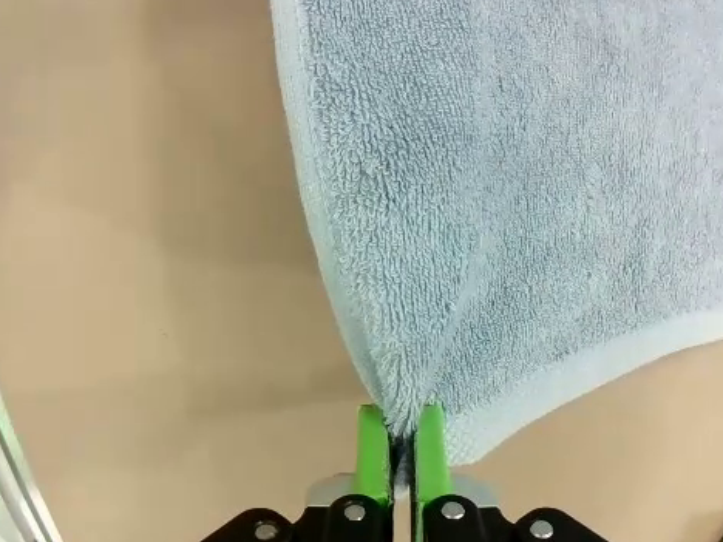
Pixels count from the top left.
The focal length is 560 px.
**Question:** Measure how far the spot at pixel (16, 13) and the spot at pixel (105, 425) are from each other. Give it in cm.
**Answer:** 16.9 cm

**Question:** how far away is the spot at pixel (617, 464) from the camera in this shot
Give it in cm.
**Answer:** 26.6 cm

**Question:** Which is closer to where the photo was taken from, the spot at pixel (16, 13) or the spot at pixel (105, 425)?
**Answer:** The spot at pixel (16, 13)

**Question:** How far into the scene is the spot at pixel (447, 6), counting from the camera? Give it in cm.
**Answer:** 16.3 cm

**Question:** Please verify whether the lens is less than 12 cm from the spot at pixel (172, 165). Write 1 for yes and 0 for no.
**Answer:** 0

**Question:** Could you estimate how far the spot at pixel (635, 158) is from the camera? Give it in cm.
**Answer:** 19.0 cm

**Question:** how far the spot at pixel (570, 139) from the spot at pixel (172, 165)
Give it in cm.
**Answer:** 14.1 cm

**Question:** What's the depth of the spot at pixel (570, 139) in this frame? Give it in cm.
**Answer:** 18.4 cm

